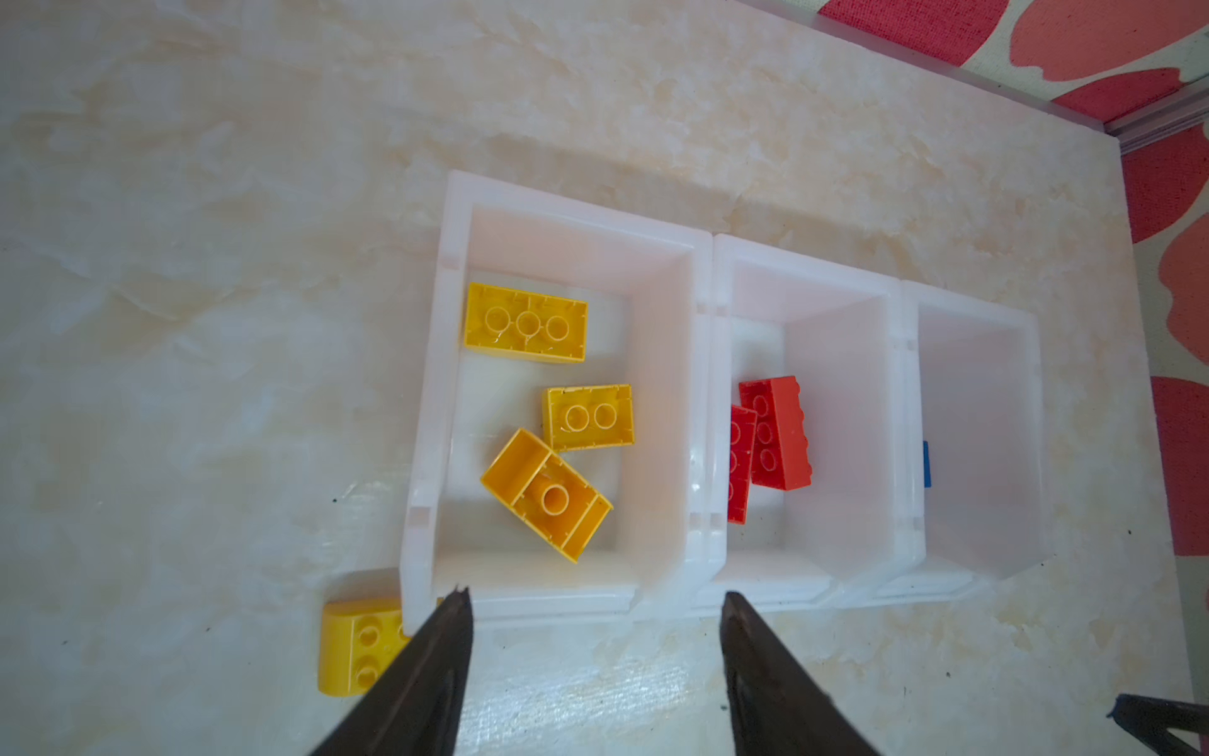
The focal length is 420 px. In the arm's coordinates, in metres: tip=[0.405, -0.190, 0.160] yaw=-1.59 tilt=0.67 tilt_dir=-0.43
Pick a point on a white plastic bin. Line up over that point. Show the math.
White plastic bin: pixel (526, 240)
Where the gripper would land: (522, 521)
Gap right in the image ≈ -0.002 m
Gap up in the image ≈ 0.120 m
Image right, in the arm's axes = (cos(yaw), sin(yaw)) = (cos(-1.59), sin(-1.59)) = (-0.019, -1.000)
Image up, in the arm's axes = (-sin(yaw), cos(yaw)) = (1.000, -0.019)
Move = gap right × image right + gap up × image up = -0.002 × (-0.019, -1.000) + 0.120 × (1.000, -0.019) = (0.120, 0.000) m
New position = tip + move = (0.405, -0.190) + (0.120, 0.000) = (0.525, -0.190) m
Length of the move = √(0.120² + 0.000²) = 0.120 m
Lined up to begin with (within 0.02 m)? 0.120 ≥ 0.02, so no
